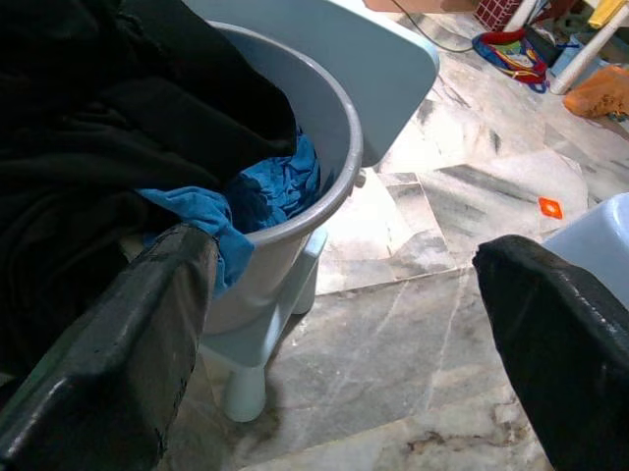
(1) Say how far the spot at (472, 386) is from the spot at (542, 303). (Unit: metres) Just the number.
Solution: 0.924
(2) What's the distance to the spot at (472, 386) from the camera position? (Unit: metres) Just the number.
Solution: 0.880
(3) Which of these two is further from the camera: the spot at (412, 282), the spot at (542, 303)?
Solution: spot at (412, 282)
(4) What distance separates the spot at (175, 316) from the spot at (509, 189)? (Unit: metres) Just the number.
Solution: 1.313
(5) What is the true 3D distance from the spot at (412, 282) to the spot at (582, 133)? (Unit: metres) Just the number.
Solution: 0.977
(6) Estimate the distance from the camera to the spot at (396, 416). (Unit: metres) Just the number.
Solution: 0.818
